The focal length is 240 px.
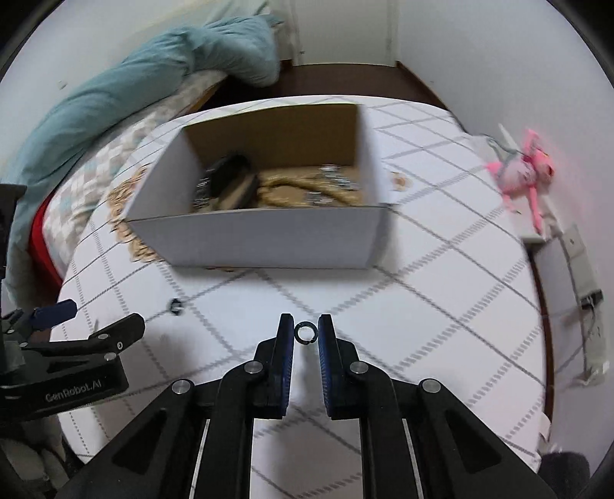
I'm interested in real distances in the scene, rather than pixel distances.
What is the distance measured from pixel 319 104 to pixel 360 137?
4.8 cm

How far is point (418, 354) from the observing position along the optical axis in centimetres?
13.9

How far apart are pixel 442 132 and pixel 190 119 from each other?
0.417 m

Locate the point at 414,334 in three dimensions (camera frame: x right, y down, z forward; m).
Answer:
(0.076, 0.051, 0.146)

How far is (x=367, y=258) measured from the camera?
0.517 feet

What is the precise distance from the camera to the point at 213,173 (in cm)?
19.9

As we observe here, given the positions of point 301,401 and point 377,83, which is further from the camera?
point 377,83

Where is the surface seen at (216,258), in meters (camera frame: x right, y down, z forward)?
(-0.067, -0.002, 0.170)

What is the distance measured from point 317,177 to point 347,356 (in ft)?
0.579

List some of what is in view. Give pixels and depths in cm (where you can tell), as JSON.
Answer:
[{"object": "black band", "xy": [230, 180]}, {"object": "small dark ring", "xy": [306, 332]}, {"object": "pink toy", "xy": [525, 172]}, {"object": "beaded bracelet", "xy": [322, 199]}, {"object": "white cardboard box", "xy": [261, 242], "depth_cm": 14.7}]

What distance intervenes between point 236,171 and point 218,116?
0.639ft

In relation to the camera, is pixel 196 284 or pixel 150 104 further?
pixel 150 104

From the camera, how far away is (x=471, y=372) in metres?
0.125

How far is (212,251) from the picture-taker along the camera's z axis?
6.30 inches

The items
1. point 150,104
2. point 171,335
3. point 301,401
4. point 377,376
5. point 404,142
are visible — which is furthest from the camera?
point 150,104

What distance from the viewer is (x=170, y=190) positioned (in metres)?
0.181

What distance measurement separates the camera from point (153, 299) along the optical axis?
0.177 m

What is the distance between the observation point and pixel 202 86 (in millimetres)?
539
